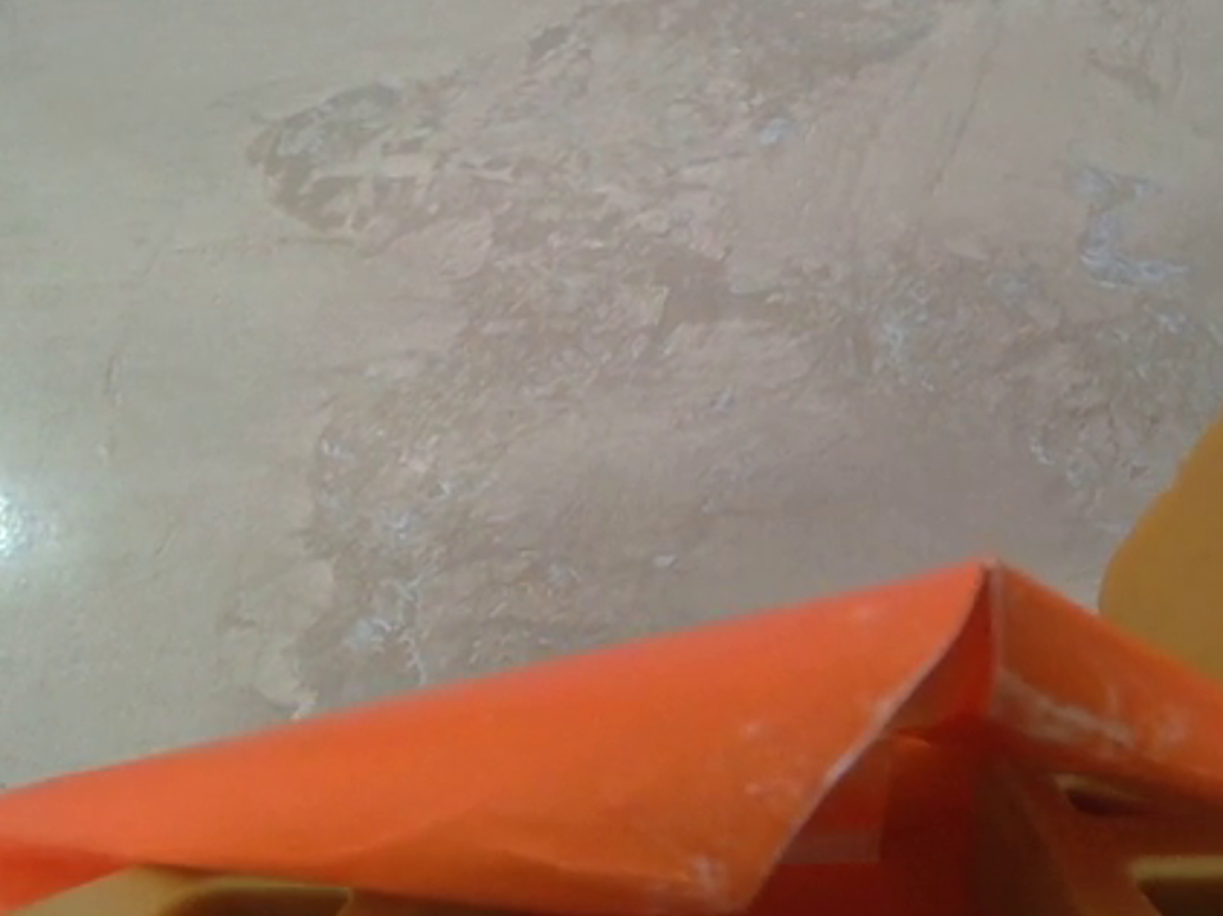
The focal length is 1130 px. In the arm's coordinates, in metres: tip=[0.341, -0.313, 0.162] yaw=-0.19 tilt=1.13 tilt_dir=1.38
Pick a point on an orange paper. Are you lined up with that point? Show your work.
Orange paper: at (641, 778)
Spot straight below the gripper: (740, 804)
Gap right in the image ≈ -0.006 m
Gap up in the image ≈ -0.012 m (measured parallel to the ground, though from here the point appears above the landing spot)
Image right, in the arm's axes = (cos(yaw), sin(yaw)) = (cos(-0.19), sin(-0.19)) = (0.982, -0.189)
Image up, in the arm's axes = (-sin(yaw), cos(yaw)) = (0.189, 0.982)
Move = gap right × image right + gap up × image up = -0.006 × (0.982, -0.189) + (-0.012) × (0.189, 0.982) = (-0.008, -0.011) m
Target = tip + move = (0.341, -0.313) + (-0.008, -0.011) = (0.333, -0.324) m
Distance to move = √((-0.008)² + (-0.011)²) = 0.014 m
Lined up (within 0.02 m)? 0.014 < 0.02, so yes
